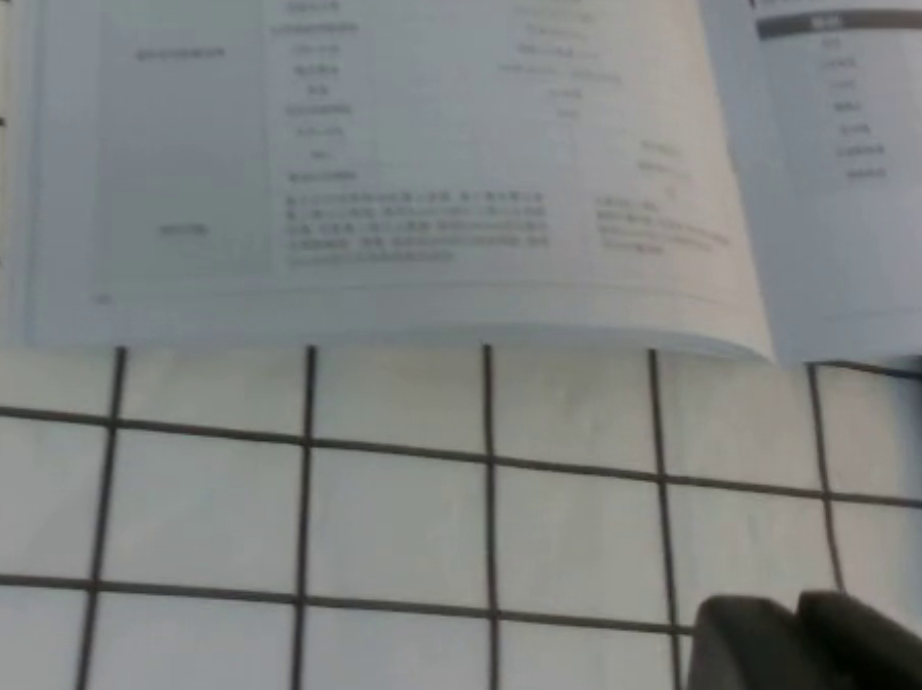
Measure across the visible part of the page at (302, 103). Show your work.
Physical size ≈ 20.3 cm
Endpoints: (21, 100), (717, 108)
Apparent size = √((717 − 21)² + (108 − 100)²) = 696 px
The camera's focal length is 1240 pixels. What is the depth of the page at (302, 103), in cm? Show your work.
Depth = focal length × physical size ÷ apparent size = 1240 × 20.3 ÷ 696 = 36.2 cm
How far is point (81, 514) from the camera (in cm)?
28.2
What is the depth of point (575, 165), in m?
0.337
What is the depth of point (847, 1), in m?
0.393
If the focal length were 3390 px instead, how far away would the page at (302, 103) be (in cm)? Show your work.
Depth = focal length × physical size ÷ apparent size = 3390 × 20.3 ÷ 696 = 98.9 cm
